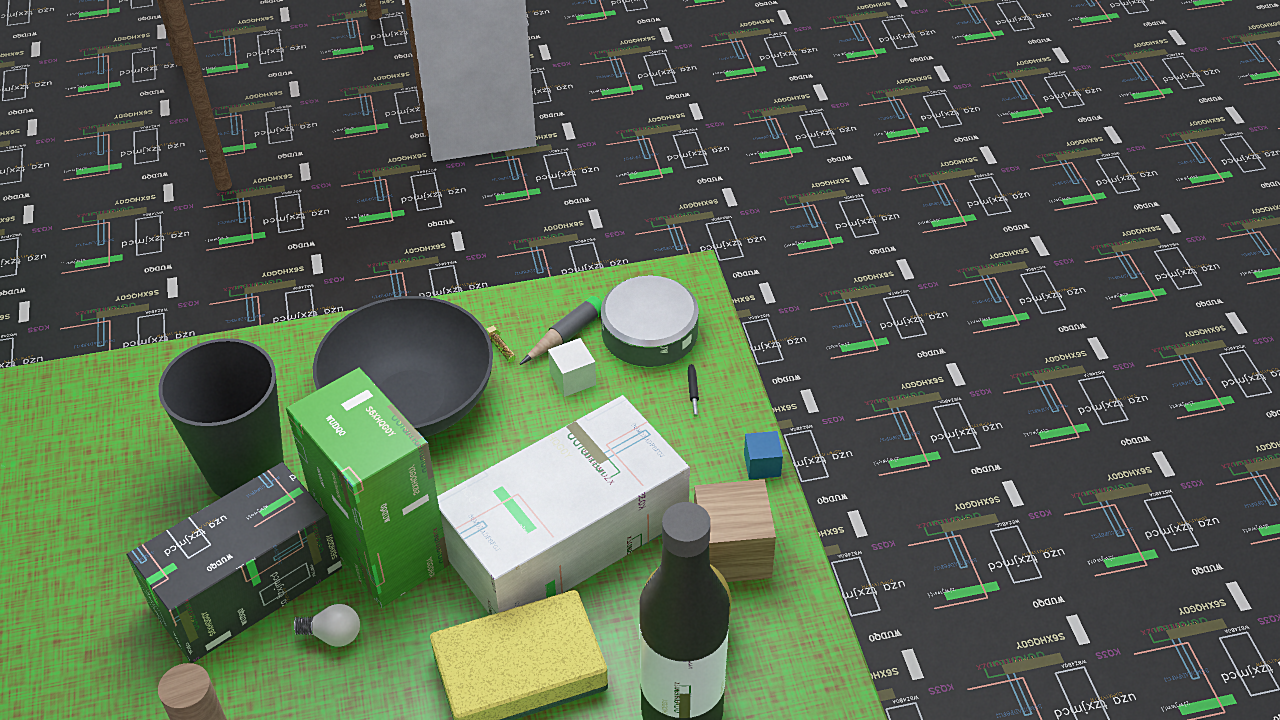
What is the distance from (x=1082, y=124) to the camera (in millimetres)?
2867

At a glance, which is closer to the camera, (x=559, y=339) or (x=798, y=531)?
(x=798, y=531)

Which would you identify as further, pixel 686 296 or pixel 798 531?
pixel 686 296

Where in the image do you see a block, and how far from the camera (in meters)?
[739,528], 1.188 meters

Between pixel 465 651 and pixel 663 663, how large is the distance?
0.17 metres

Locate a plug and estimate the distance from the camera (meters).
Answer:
[693, 388], 1.342 meters

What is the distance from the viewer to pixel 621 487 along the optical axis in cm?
119.7

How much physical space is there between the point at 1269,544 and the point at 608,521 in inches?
55.67

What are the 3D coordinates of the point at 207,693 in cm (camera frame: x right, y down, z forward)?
(-25.0, 19.3, 91.1)

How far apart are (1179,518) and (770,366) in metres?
0.65

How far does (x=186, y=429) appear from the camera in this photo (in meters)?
1.20

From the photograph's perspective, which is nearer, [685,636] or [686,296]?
[685,636]

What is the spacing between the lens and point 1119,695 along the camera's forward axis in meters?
2.09

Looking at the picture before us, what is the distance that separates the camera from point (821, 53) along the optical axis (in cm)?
301.2

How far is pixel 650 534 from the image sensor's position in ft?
4.07

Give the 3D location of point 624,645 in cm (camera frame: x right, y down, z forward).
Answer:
(-1.2, 21.4, 118.4)

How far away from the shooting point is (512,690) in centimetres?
112.6

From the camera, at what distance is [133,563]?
1150 millimetres

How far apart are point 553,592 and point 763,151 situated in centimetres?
173.5
